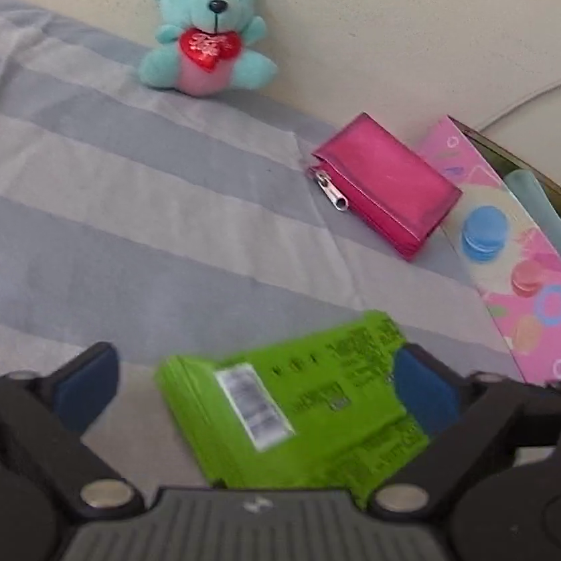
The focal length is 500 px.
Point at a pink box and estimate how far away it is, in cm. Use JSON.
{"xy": [551, 324], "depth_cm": 29.6}
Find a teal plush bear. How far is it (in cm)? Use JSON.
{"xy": [208, 28], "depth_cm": 32.0}
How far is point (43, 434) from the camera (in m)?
0.07
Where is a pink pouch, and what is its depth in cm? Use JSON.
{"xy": [365, 170], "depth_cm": 34.4}
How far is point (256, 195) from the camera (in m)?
0.29
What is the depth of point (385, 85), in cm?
45.0
